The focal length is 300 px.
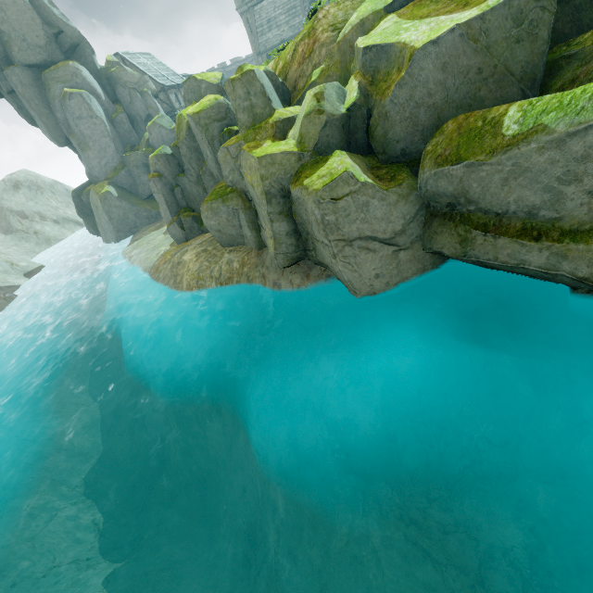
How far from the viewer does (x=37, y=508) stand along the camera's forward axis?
14.3m

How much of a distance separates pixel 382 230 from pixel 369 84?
17.2 ft

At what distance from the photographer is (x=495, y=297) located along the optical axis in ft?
31.3

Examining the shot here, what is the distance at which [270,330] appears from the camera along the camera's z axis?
13.0 m

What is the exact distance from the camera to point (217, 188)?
48.9 ft

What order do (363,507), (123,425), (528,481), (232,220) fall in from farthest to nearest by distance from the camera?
(123,425) > (232,220) > (363,507) > (528,481)

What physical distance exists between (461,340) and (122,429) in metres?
20.0

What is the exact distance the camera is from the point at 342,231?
29.3ft

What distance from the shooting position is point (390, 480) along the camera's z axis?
30.5 ft

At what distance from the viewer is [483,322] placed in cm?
949

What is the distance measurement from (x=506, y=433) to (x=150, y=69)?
60688 millimetres

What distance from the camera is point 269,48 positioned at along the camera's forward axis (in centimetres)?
5306

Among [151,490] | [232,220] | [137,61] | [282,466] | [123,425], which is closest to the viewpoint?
[282,466]

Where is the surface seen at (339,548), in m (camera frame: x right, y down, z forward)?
(1.31, 7.62, 8.98)

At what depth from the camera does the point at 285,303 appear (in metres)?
12.4

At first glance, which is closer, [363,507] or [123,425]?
[363,507]

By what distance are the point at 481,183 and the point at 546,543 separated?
8.66 m

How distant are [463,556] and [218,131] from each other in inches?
740

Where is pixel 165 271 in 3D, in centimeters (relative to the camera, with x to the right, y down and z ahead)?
(-812, -152, 1836)

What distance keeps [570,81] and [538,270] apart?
5.31m

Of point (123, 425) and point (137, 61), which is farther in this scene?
point (137, 61)

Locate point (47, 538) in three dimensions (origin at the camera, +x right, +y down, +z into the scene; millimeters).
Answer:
(-11255, 10962, 13414)

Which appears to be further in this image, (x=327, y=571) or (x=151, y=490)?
(x=151, y=490)
